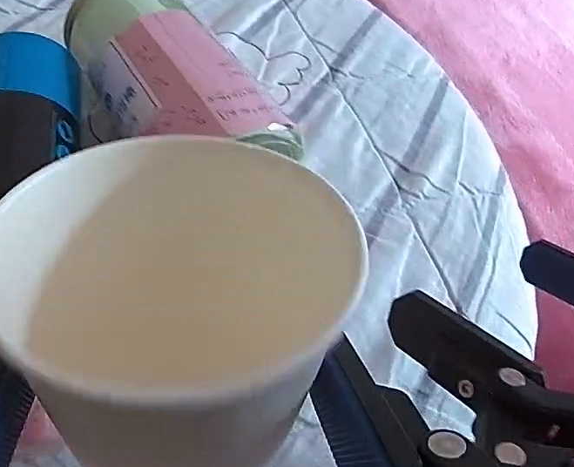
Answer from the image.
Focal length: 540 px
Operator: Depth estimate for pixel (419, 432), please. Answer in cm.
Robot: Approx. 8.5 cm
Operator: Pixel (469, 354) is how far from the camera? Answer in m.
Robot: Approx. 0.131 m
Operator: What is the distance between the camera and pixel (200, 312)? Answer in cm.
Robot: Approx. 9.8 cm
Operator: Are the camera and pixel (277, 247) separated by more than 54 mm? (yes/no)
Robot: Yes
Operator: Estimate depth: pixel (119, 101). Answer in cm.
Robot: Approx. 22.3 cm
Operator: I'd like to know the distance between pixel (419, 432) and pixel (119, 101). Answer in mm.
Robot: Approx. 191 mm
